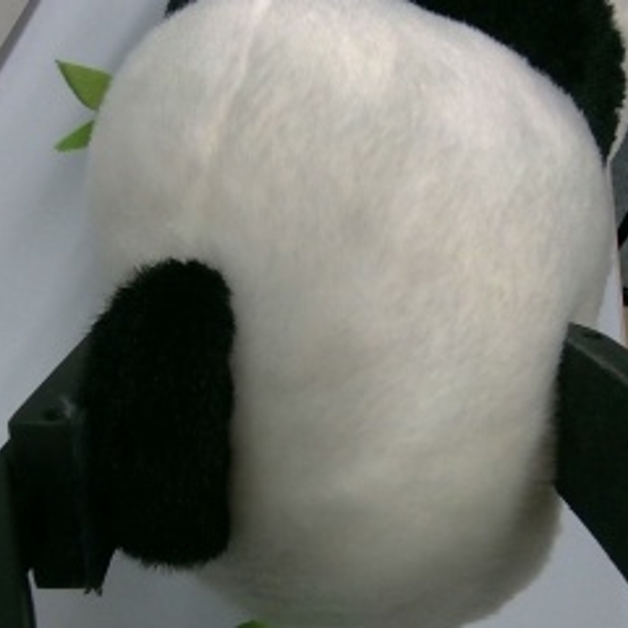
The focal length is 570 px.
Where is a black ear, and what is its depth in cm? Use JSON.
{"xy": [158, 378], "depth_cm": 6.8}
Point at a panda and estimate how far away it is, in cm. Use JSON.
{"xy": [354, 150], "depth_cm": 6.8}
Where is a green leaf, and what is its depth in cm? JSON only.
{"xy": [87, 82], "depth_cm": 25.9}
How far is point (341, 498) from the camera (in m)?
0.072
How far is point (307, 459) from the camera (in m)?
0.072
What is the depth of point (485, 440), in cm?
7.4
